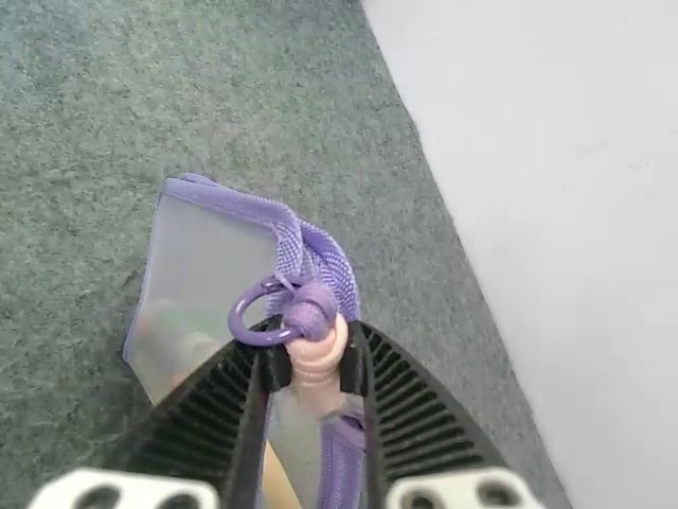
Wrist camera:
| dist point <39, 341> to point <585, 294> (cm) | 41.1 |
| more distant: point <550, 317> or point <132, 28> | point <550, 317> |
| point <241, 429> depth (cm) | 8.6 |
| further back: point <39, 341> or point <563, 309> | point <563, 309> |
